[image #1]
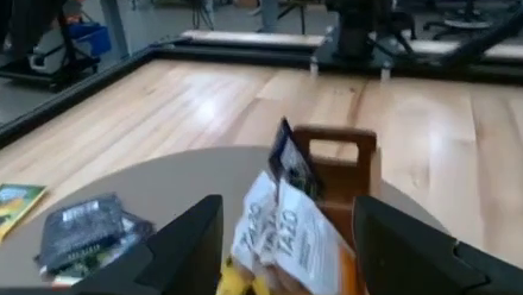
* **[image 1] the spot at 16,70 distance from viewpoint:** 285.4cm
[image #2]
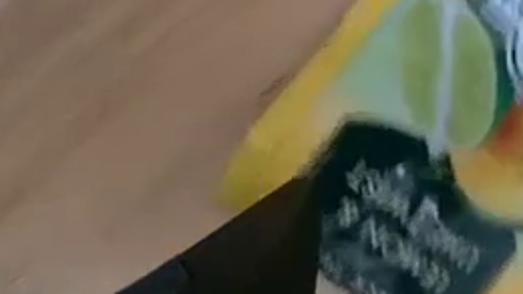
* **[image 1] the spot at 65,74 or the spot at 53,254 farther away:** The spot at 65,74
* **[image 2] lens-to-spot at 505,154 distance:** 11.4cm
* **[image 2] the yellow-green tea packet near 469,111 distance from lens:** 11.1cm
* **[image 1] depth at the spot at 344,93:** 54.2cm
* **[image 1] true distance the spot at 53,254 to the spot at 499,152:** 42.9cm
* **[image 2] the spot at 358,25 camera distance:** 10.9cm
